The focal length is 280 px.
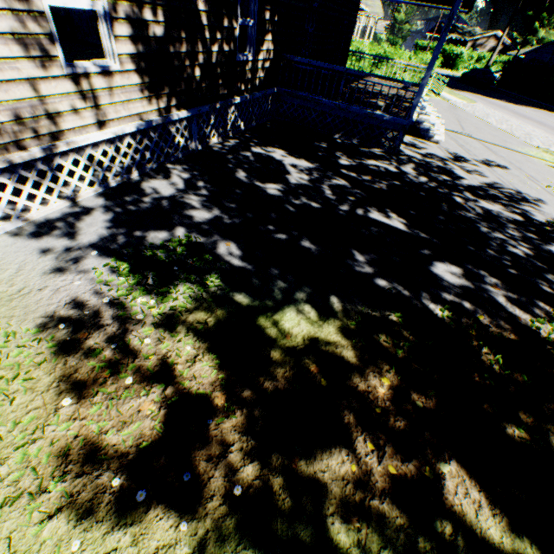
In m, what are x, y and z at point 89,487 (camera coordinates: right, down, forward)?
(-1.57, 1.76, 2.32)

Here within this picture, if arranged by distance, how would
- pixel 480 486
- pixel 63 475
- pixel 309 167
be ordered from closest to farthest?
pixel 63 475 → pixel 480 486 → pixel 309 167

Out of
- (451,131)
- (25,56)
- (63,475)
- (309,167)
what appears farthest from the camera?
(451,131)

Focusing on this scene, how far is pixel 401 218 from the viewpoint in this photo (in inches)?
256

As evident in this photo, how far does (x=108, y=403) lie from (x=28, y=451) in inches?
25.2

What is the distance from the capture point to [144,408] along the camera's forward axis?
281 cm

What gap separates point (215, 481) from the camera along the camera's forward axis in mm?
2461

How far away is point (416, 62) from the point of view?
22.7 meters

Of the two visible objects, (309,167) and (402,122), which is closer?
(309,167)

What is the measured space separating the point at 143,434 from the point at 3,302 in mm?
2583

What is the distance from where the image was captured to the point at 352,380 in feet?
11.0

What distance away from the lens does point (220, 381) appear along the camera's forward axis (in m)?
3.12

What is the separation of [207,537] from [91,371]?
1.96 m

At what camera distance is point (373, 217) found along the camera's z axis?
20.9ft

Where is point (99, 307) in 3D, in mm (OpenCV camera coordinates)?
(-2302, 400, 3602)

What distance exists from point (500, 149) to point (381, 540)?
1611cm

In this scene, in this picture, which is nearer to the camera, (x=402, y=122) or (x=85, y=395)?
(x=85, y=395)

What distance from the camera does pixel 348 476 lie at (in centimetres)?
263

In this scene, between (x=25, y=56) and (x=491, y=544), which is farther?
(x=25, y=56)

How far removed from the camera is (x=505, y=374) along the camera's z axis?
12.2 feet

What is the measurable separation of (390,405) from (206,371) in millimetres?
2156

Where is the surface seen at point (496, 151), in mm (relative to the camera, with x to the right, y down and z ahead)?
(9772, -5609, 12336)

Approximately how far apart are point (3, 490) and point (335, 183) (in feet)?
25.1
